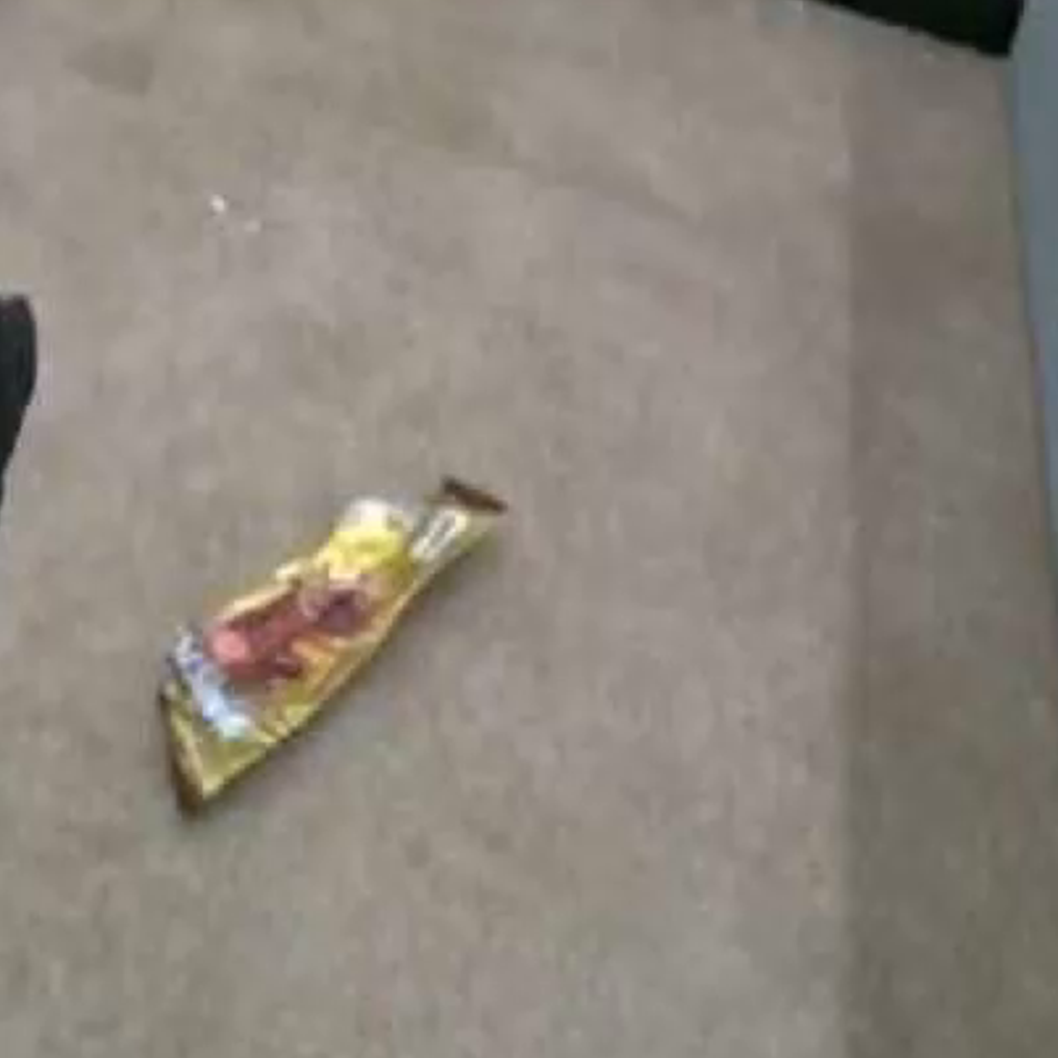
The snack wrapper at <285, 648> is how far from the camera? 62.3 cm.
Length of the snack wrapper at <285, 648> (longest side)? I make the snack wrapper at <285, 648> about 19.2 cm.
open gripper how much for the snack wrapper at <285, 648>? 6.1 cm
